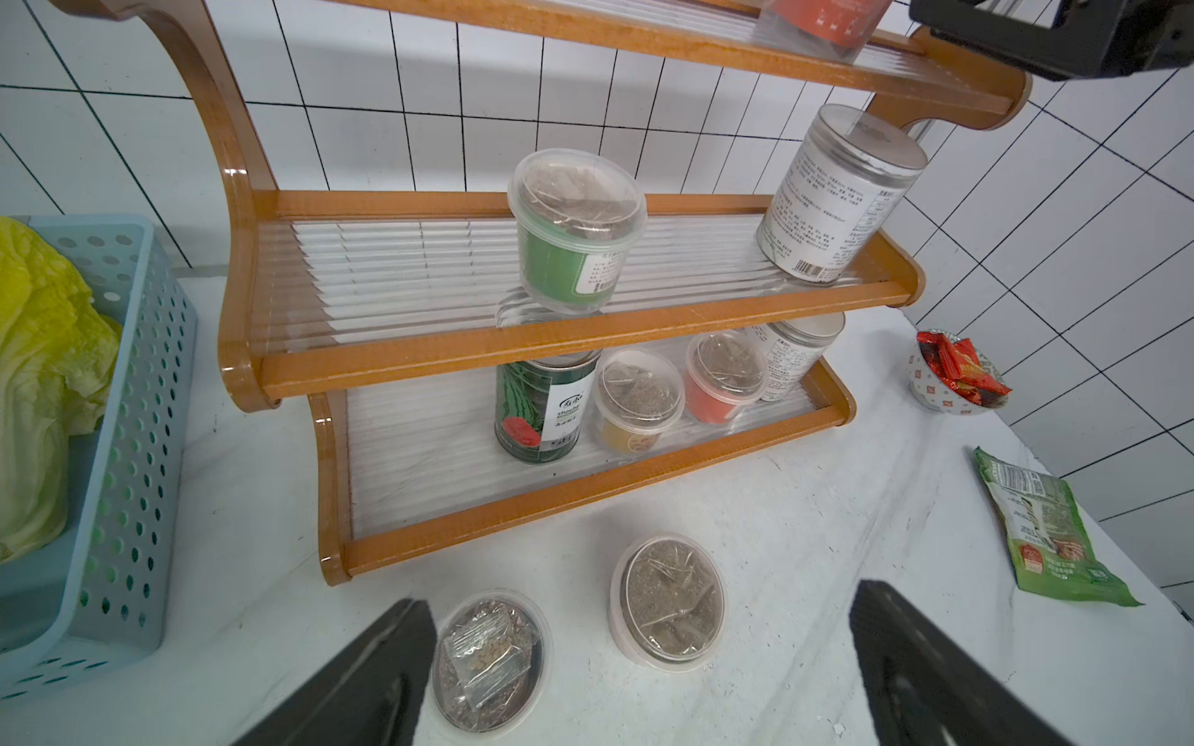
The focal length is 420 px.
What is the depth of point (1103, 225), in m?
0.476
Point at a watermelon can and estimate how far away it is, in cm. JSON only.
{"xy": [545, 386], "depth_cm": 27.5}
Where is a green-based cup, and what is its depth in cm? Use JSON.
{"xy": [578, 203], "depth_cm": 22.6}
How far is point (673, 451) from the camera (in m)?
0.384
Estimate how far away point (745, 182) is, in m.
0.644
